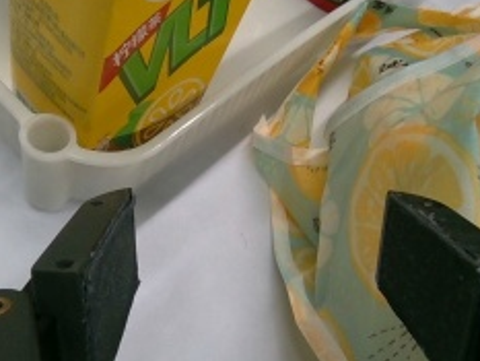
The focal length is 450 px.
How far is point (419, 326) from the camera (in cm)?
8.8
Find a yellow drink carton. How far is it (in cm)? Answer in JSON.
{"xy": [122, 31], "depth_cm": 11.3}
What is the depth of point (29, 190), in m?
0.15
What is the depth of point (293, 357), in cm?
17.1
